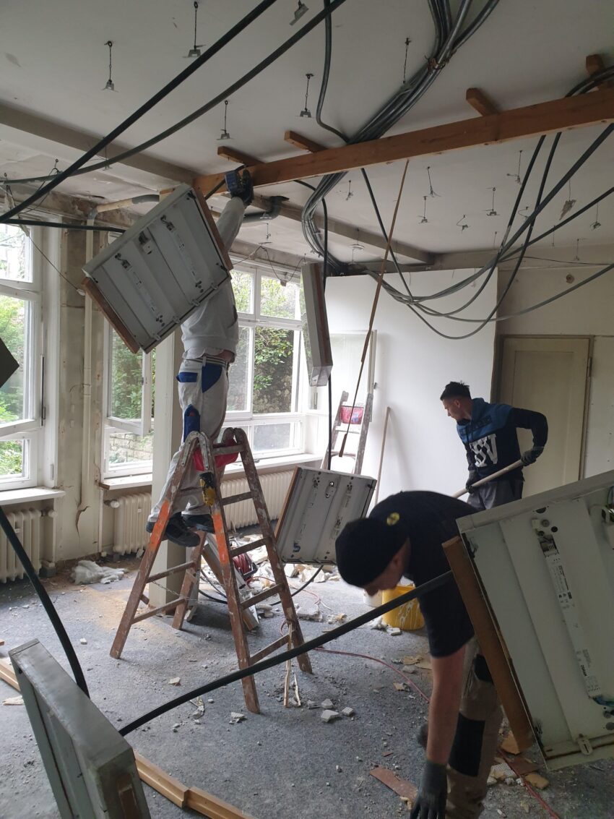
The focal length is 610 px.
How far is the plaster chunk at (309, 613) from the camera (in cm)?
415.2
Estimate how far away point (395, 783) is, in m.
2.472
